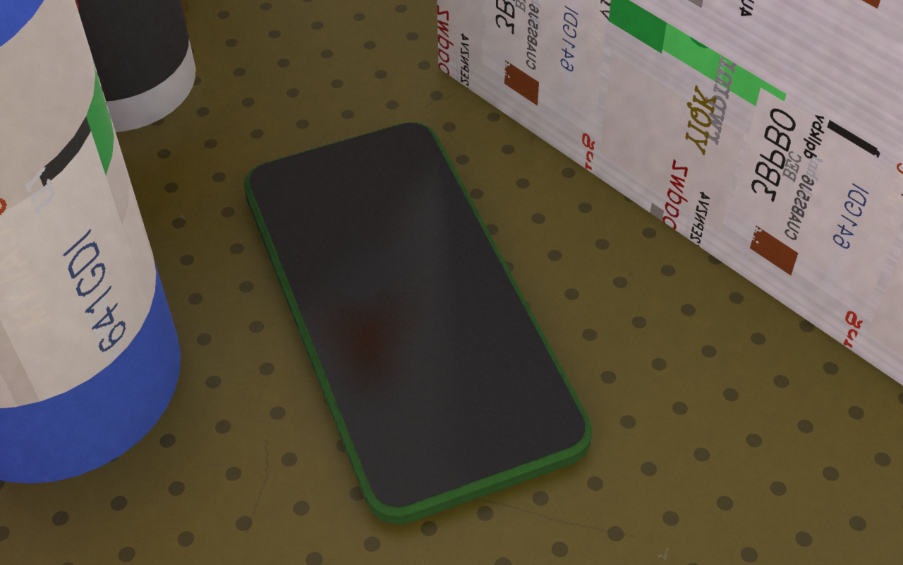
The range from the camera to the phone at [413, 323] is 39.1 cm.
Seen from the camera, pixel [184, 82] lies at a depth of 45.8 cm.
In this image, the depth of pixel [98, 58] is roughly 42.6 cm.
The distance between the lens and pixel [708, 42] is 35.9 cm.
